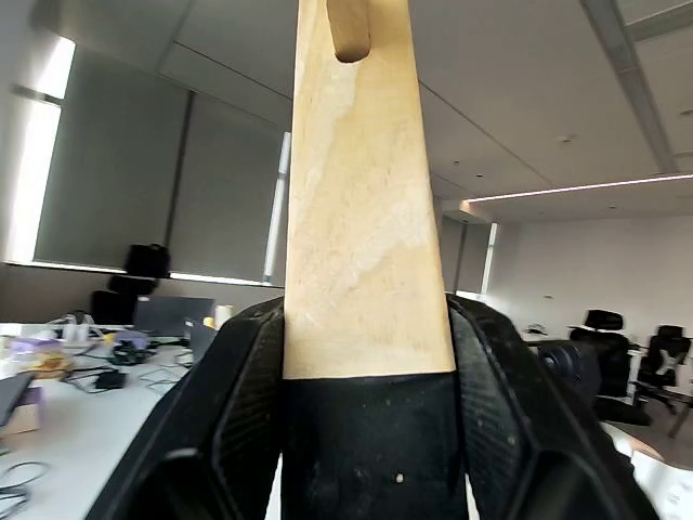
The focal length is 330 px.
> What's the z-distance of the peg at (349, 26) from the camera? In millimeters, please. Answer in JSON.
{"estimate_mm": 95}
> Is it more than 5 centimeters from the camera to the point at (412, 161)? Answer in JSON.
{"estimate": true}
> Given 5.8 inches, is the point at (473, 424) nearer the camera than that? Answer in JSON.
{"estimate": true}
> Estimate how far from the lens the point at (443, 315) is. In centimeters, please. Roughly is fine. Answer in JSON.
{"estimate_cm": 8}
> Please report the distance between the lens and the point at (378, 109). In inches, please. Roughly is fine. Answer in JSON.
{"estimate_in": 4}
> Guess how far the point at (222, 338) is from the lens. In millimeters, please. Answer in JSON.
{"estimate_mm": 70}
